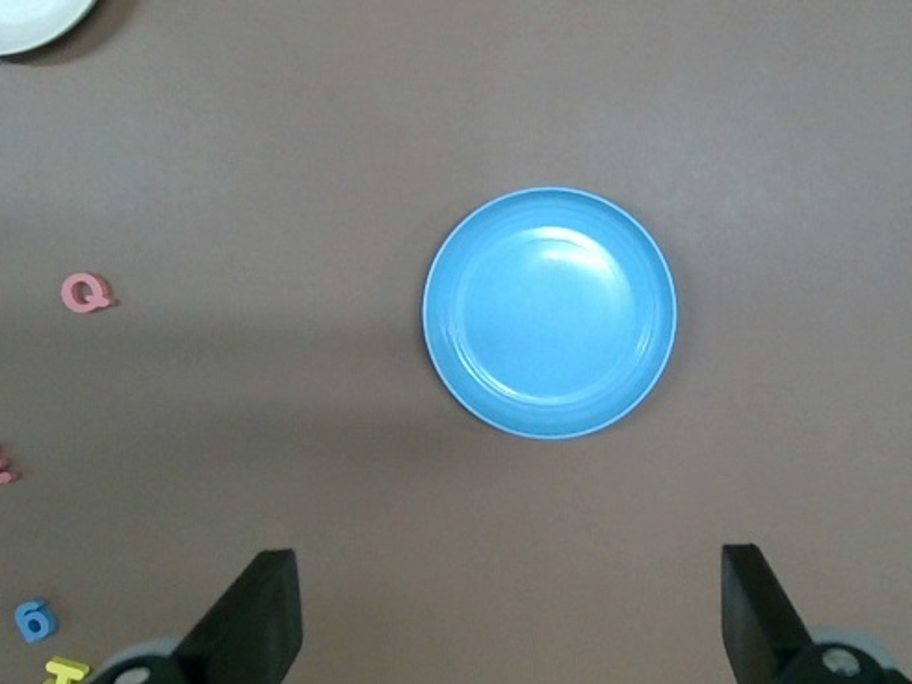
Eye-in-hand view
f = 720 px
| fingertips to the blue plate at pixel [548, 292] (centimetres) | 42 |
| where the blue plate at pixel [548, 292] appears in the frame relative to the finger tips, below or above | above |
